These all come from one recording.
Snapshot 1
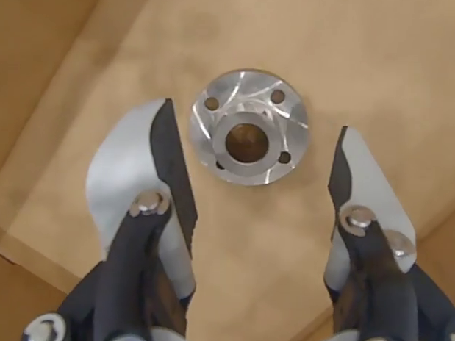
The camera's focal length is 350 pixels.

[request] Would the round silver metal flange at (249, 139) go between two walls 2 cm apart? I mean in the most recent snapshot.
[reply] no
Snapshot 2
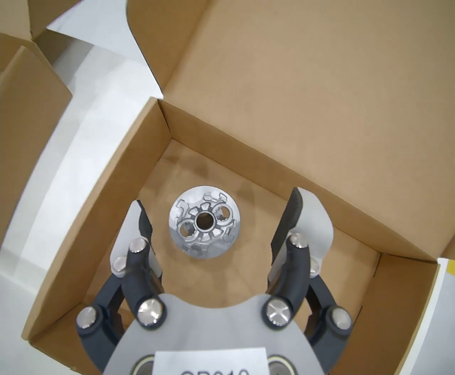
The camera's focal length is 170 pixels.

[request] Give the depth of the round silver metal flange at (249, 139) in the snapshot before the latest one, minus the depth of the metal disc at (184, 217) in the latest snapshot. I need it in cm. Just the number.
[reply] 2.9
